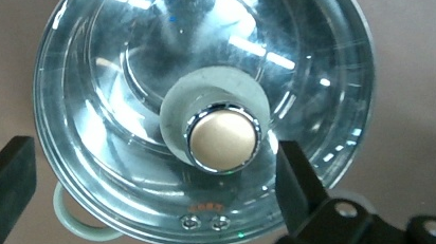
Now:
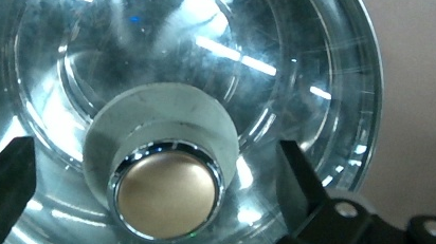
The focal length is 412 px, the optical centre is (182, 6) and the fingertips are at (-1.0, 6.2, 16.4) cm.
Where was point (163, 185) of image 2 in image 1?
[220, 133]
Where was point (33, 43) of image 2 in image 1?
[103, 44]
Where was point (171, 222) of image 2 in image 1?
[227, 158]
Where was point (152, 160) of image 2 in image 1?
[212, 116]
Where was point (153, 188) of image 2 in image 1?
[214, 135]
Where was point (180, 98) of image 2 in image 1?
[229, 76]
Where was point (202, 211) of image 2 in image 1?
[247, 151]
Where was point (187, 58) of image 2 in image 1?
[224, 51]
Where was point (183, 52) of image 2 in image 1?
[220, 46]
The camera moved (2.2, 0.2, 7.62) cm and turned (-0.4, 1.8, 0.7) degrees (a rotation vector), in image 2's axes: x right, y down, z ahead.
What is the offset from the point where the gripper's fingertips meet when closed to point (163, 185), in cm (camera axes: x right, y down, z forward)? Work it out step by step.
In image 1: (220, 133)
Lens distortion: small
Without the rotation = (220, 133) rotated by (0.4, -1.8, -0.7) degrees = (208, 129)
Shift in y = 129 - 185 = -56 px
Pixels from centre = 129 - 6 = 123 px
Depth = (focal length * move down - pixels from centre * move ahead) / shift = (412 * 0.2 - 123 * 7.62) / (-56) = (82.4 - 937.26) / (-56) = -854.86 / (-56) = 15.3 cm
Right of the camera = (x - centre x) * depth / focal length = (163 - 182) * 15.3 / 412 = -0.7 cm
Down from the camera = (y - centre y) * depth / focal length = (185 - 6) * 15.3 / 412 = 6.6 cm
From the fingertips = (right, down, depth) - fingertips = (-0.7, 6.6, 15.3) - (-1.0, 6.2, 16.4) = (0.3, 0.4, -1.1) cm
Would the fingertips close on that exact spot? yes
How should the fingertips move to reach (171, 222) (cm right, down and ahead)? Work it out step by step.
In image 1: (227, 158)
Lens distortion: small
Without the rotation = (227, 158) rotated by (0.4, -1.8, -0.7) degrees = (216, 154)
Shift in y = 154 - 222 = -68 px
Pixels from centre = 154 - 6 = 148 px
Depth = (focal length * move down - pixels from centre * move ahead) / shift = (412 * 0.2 - 148 * 7.62) / (-68) = (82.4 - 1127.76) / (-68) = -1045.36 / (-68) = 15.4 cm
Right of the camera = (x - centre x) * depth / focal length = (171 - 182) * 15.4 / 412 = -0.4 cm
Down from the camera = (y - centre y) * depth / focal length = (222 - 6) * 15.4 / 412 = 8.1 cm
From the fingertips = (right, down, depth) - fingertips = (-0.4, 8.1, 15.4) - (-1.0, 6.2, 16.4) = (0.6, 1.9, -1.0) cm
Would the fingertips close on that exact spot? no
